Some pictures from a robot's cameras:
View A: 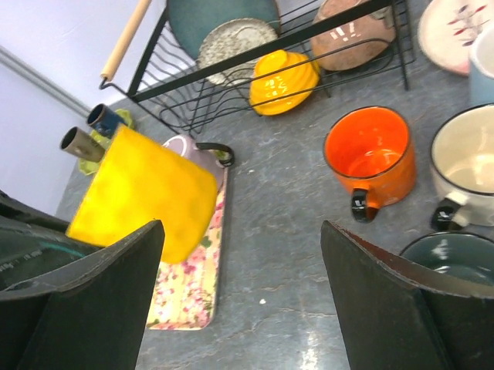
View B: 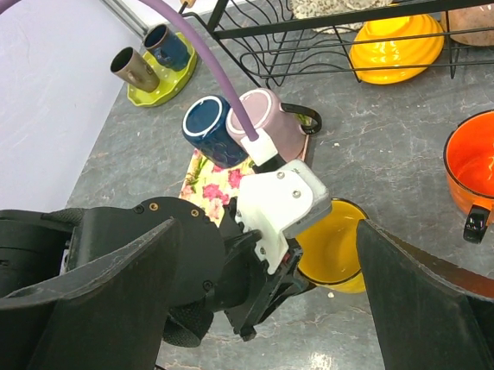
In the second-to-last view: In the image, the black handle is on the right.
